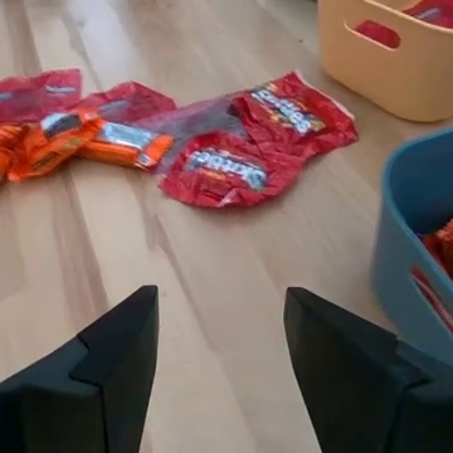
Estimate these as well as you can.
- the pale yellow-orange bin near (409, 63) from gripper fingertips: 24.1 centimeters
- in-plane offset from the gripper's centerline to the blue-grey bin near (409, 303): 9.2 centimeters right, then 4.2 centimeters down
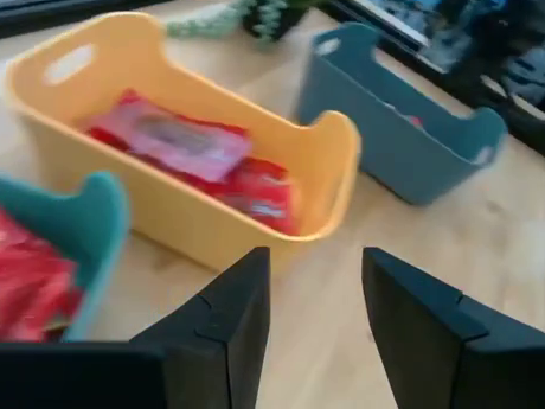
- the orange bin near (180, 136) from gripper fingertips: 20.6 centimeters
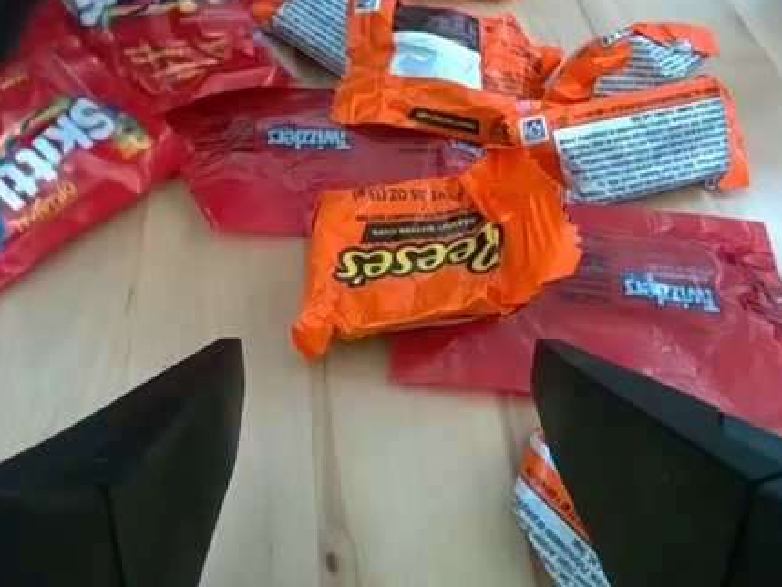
- the orange packet from gripper fingertips: 4.7 centimeters
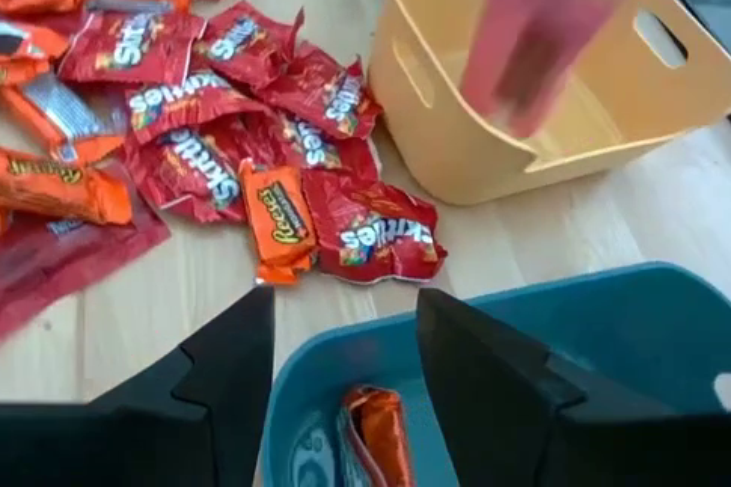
- the teal bin near (662, 338) from gripper fingertips: 19.3 centimeters
